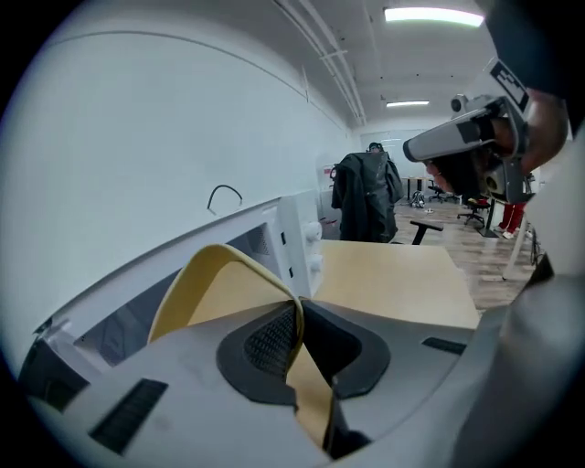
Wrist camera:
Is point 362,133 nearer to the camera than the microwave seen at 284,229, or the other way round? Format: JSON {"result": "microwave seen at 284,229"}
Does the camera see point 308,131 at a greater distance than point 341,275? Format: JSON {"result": true}
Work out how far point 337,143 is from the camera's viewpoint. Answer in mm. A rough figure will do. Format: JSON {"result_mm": 2457}
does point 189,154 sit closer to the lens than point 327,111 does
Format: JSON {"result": true}
